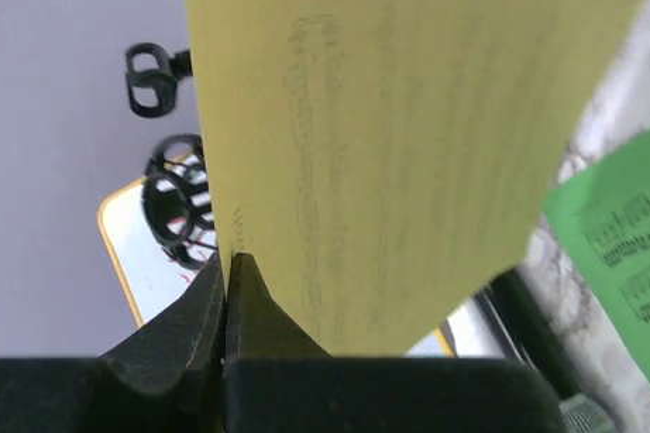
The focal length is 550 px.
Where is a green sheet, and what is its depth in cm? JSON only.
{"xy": [628, 217], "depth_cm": 33.9}
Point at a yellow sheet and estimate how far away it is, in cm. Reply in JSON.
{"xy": [405, 41], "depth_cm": 18.0}
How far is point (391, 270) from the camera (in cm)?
23.0
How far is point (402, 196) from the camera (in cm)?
21.6
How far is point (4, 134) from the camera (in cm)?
57.4
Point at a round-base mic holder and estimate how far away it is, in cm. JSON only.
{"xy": [176, 206], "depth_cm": 38.6}
